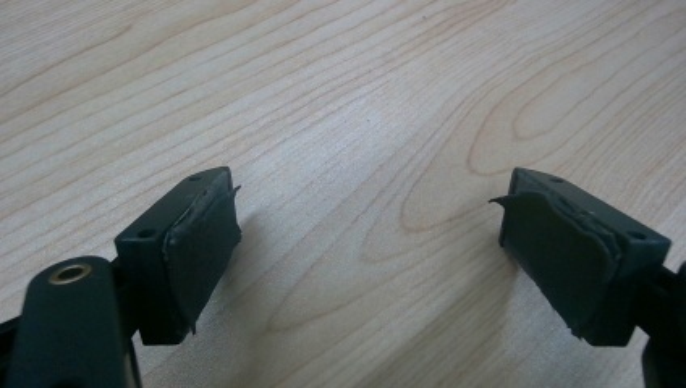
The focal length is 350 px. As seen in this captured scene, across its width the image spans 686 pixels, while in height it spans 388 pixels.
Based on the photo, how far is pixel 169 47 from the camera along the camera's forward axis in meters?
0.13

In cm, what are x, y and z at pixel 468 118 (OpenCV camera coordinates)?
(4.3, -2.6, 12.1)

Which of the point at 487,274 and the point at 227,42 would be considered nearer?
the point at 487,274

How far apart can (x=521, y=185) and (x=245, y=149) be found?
0.08m

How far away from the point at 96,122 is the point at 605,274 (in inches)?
5.83

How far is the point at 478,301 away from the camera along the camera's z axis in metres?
0.10

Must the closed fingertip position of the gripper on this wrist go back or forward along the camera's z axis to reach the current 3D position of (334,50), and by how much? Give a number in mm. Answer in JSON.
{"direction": "forward", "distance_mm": 22}

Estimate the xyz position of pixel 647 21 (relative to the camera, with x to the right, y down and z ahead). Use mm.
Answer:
(124, -70, 142)

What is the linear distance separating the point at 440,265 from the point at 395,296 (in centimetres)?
1.6

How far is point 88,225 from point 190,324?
6.1 cm

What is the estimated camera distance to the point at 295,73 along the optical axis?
129 millimetres

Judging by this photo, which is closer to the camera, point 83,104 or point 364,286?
point 364,286

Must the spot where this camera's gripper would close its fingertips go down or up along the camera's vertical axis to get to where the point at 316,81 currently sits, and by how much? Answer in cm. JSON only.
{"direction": "up", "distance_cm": 4.3}

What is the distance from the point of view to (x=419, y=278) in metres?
0.10

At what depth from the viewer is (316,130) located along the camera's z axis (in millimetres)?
118

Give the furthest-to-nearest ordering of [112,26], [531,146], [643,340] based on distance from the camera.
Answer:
[112,26] → [531,146] → [643,340]

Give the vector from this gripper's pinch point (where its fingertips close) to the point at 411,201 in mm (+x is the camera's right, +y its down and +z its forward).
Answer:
(11, 0, -4)

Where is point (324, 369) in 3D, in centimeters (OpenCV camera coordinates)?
(-0.5, 4.4, 8.8)

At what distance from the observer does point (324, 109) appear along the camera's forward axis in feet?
0.40

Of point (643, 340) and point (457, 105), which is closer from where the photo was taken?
point (643, 340)

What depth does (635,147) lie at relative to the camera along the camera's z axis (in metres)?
0.12

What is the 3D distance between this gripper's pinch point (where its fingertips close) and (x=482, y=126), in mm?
46

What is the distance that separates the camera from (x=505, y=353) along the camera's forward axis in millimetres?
90

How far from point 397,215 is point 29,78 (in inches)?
5.54

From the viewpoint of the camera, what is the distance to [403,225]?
4.10 inches

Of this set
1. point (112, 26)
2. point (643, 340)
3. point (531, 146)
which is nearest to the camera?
point (643, 340)

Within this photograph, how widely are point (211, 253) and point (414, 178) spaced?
0.210 ft
